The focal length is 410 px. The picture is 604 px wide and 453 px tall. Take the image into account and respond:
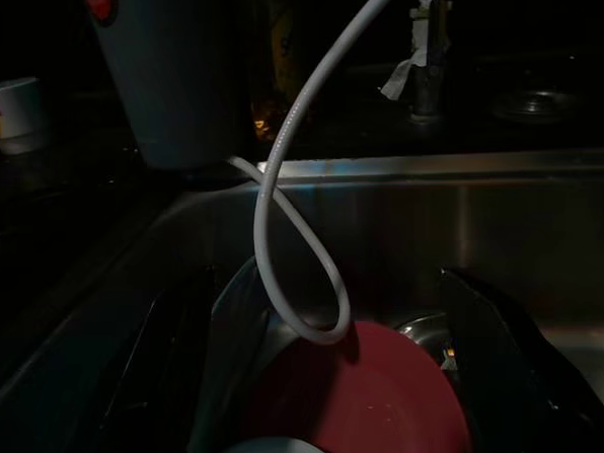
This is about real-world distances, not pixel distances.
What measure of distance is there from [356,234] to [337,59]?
0.572 feet

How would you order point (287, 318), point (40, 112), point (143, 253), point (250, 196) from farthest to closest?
1. point (40, 112)
2. point (250, 196)
3. point (143, 253)
4. point (287, 318)

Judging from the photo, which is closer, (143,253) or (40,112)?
(143,253)

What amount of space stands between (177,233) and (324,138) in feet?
0.59

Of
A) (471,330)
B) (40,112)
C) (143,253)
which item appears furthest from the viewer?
(40,112)

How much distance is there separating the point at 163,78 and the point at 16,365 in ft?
0.79

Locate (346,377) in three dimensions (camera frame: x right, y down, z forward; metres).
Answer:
(0.039, 0.133, 0.365)

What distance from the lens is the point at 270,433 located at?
1.169ft

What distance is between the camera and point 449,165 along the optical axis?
0.38 metres

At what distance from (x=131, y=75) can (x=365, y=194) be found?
0.23 m

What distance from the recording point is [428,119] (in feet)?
1.37

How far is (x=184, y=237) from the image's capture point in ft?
1.32

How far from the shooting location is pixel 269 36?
1.253 ft

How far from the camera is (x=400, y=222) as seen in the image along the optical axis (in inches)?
15.57

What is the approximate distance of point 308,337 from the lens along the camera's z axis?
320 mm

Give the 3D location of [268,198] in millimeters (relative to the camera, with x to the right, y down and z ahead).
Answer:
(-25, -21, 306)

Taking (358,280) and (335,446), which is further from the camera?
(358,280)

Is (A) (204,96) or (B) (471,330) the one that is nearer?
(B) (471,330)

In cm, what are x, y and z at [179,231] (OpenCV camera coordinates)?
(-11.8, 0.5, 39.8)

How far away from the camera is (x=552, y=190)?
1.169ft

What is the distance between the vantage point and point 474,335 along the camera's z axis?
0.298 ft

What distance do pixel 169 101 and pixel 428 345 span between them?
0.34 m

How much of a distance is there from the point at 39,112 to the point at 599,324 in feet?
2.19
